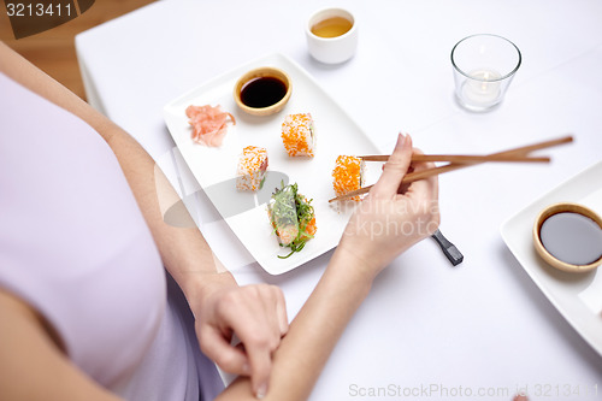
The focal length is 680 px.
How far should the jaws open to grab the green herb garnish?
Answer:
1.5 inches
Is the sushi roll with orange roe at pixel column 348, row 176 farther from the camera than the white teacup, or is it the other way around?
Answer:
the white teacup
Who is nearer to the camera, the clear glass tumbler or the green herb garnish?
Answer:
the green herb garnish
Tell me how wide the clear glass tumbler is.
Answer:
2.5 inches
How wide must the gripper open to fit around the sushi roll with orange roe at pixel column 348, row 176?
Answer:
1.1 inches
